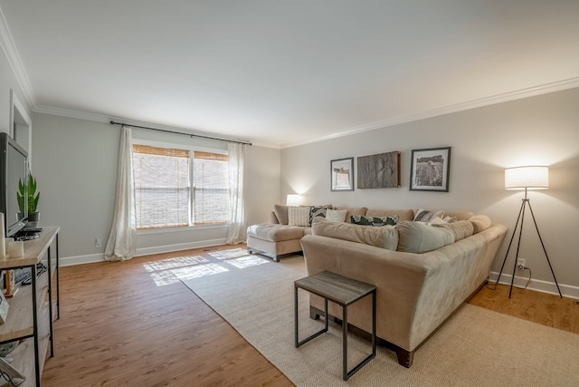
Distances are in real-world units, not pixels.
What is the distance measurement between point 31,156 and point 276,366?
174 inches

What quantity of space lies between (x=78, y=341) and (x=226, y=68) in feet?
8.86

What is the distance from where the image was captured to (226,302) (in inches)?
105

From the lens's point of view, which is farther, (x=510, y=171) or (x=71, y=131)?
(x=71, y=131)

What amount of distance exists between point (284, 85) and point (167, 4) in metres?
1.46

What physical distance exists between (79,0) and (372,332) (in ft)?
9.89

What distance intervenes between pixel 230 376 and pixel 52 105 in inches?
175

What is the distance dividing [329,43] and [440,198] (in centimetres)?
286

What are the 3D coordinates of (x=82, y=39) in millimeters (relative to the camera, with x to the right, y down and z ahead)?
(-1717, -1278, 2076)

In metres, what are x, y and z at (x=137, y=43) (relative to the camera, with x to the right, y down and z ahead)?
(-1.29, -1.27, 2.12)

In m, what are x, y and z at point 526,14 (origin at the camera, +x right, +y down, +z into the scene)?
(1.65, -1.25, 1.75)

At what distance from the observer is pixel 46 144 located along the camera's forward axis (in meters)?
3.73

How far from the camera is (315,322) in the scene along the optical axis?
223 centimetres

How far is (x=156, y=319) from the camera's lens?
2.33 metres

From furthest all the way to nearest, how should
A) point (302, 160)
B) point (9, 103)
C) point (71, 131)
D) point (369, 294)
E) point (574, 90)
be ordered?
point (302, 160) > point (71, 131) > point (574, 90) > point (9, 103) > point (369, 294)

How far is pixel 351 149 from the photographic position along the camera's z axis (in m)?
4.95

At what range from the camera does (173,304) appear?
8.63ft

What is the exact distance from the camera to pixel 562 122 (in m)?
2.84

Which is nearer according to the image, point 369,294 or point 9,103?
point 369,294

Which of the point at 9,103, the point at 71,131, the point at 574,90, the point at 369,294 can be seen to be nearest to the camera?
the point at 369,294

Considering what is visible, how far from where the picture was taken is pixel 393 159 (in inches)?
166

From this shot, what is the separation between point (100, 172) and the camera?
13.6 feet
